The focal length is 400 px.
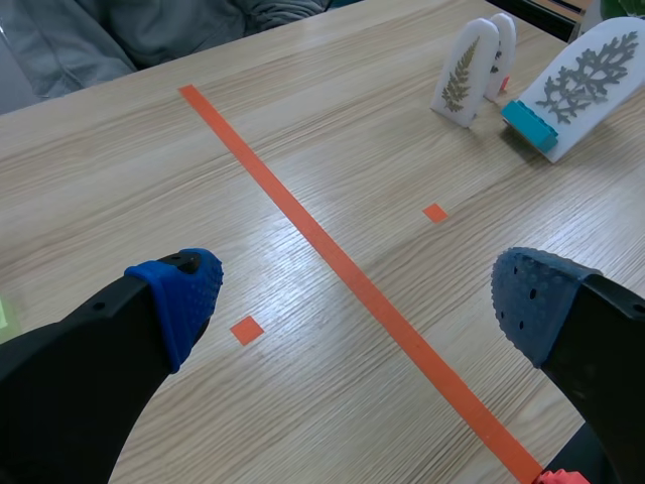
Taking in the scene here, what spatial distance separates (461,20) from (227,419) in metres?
0.67

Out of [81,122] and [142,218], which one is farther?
[81,122]

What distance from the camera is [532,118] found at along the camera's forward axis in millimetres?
436

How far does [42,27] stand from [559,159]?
2.543ft

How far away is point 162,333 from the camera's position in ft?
0.31

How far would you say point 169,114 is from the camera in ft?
1.54

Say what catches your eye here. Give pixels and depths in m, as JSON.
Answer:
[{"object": "branching-leaf card", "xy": [590, 76], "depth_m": 0.420}]

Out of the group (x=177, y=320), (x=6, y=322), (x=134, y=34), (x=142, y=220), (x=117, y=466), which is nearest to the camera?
(x=177, y=320)

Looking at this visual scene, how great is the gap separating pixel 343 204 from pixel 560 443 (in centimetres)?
26.9

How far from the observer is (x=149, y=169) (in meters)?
0.42

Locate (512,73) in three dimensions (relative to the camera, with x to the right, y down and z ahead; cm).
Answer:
(26.4, -25.2, 55.5)

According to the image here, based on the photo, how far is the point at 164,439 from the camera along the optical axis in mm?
272

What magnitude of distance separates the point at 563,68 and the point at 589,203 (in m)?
0.15

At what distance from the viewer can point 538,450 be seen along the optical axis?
28.0 centimetres

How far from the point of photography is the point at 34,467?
0.200 feet

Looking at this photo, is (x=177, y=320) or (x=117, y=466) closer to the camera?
(x=177, y=320)

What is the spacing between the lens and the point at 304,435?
27.9cm

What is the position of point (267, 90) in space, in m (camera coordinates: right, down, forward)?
(-0.075, -0.206, 0.505)
